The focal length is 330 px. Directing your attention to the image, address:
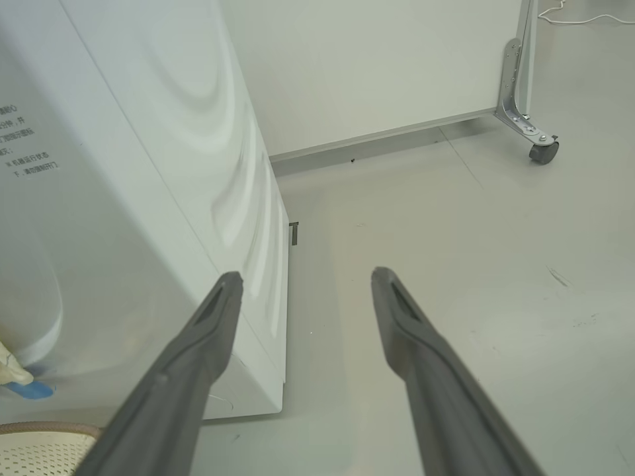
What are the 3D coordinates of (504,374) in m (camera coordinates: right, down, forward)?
(0.254, 0.186, 0.449)

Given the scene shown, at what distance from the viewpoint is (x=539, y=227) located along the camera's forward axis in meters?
0.625

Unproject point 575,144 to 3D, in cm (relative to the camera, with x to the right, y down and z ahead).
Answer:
(61.5, -22.3, 78.0)

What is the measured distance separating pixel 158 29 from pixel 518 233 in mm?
645

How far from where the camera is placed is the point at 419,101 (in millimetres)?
807

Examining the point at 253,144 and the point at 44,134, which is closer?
the point at 44,134

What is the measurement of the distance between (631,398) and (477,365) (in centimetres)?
17.8

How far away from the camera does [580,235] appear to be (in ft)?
1.939

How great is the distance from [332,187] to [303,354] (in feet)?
1.499

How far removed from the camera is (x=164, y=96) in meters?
0.263

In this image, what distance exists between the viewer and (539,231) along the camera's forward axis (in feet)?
2.029

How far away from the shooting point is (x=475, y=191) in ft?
2.399

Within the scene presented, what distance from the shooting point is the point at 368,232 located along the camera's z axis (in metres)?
0.705

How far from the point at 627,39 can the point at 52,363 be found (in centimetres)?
183.9

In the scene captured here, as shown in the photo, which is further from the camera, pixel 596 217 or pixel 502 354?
pixel 596 217

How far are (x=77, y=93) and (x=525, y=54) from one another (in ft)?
3.107

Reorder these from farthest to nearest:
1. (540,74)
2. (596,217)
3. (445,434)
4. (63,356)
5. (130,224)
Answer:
(540,74)
(596,217)
(63,356)
(130,224)
(445,434)

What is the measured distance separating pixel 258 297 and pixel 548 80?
1.183m

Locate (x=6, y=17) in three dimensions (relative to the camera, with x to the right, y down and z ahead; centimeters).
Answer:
(-13.9, -9.9, 13.4)

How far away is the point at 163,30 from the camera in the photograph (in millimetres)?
279

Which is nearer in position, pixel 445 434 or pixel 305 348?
pixel 445 434

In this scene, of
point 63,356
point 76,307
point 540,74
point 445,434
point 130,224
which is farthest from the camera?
point 540,74

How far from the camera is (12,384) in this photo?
0.336 meters
